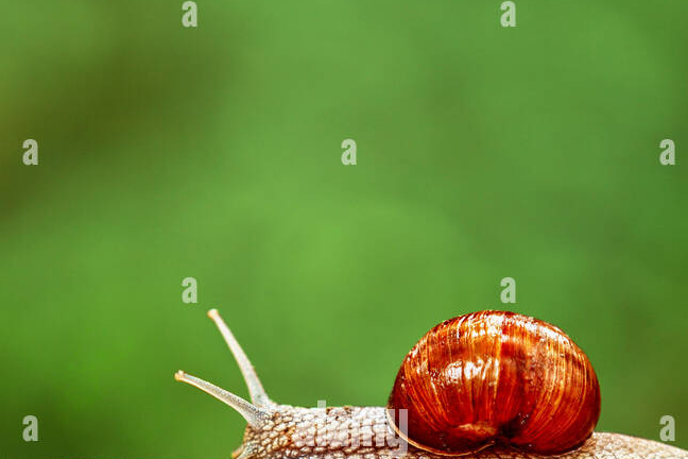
measured distance the brown spiral shell at (496, 387) to pixel (502, 446) ... 1.2cm.
pixel (509, 445) depth value ... 30.2cm.
viewer distance to the brown spiral shell at (496, 387) ... 29.6cm.
pixel (538, 411) range from camera ... 29.7cm.
depth to pixel (502, 446) ... 30.2cm.
pixel (578, 440) camera distance ... 30.3cm.
